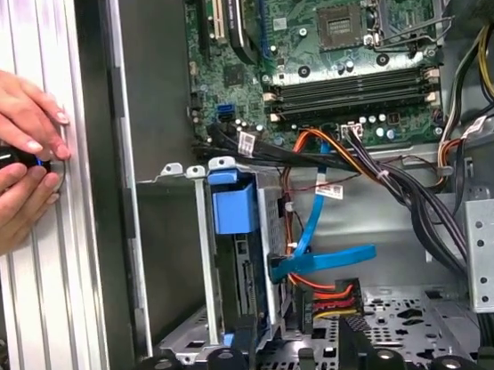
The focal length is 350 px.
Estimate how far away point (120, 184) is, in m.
0.218
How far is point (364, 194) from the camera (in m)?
0.358
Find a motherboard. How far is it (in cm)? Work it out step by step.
Location: (332, 53)
Opposite edges: (190, 61), (441, 61)
Span in pixels = 441 − 190 = 251 px
Physical span ≈ 24.5 cm
Distance = focal length × physical span / span in pixels = 350 × 24.5 / 251 = 34.2 cm
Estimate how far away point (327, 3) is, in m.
0.341
